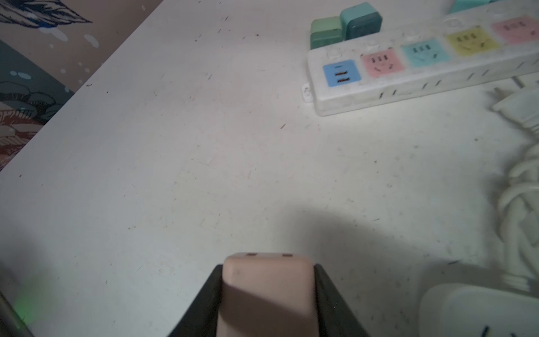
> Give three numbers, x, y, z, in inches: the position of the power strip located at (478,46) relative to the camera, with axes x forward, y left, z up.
7.3, -8.1, 4.3
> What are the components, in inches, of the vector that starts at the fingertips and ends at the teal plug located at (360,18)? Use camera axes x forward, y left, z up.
5.9, -4.7, 9.0
